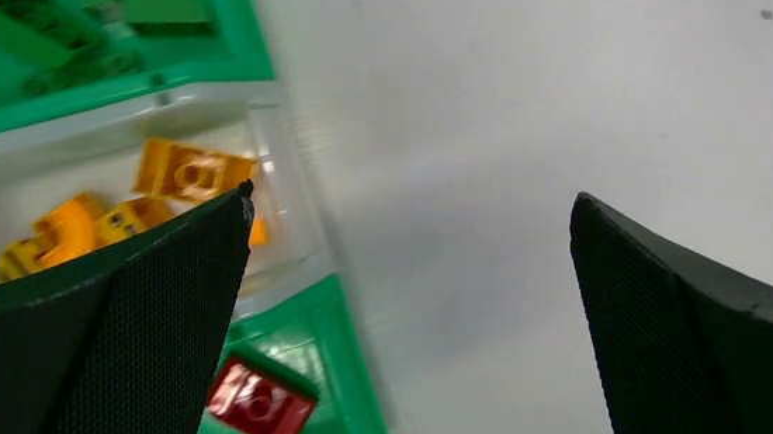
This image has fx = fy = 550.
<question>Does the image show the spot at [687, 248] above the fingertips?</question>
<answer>no</answer>
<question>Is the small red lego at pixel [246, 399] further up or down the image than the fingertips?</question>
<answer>down</answer>
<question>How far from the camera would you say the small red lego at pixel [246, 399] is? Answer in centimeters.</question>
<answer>31.7</answer>
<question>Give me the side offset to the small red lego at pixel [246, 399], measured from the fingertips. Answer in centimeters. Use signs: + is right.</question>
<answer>-10.1</answer>
